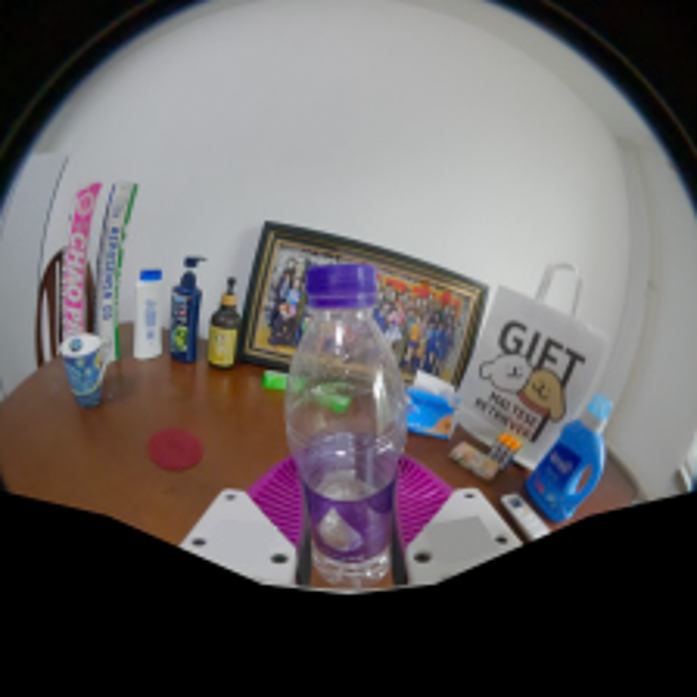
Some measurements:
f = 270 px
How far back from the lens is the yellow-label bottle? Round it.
54 cm

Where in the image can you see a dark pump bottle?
(188, 318)

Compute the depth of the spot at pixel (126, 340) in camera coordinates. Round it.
53 cm

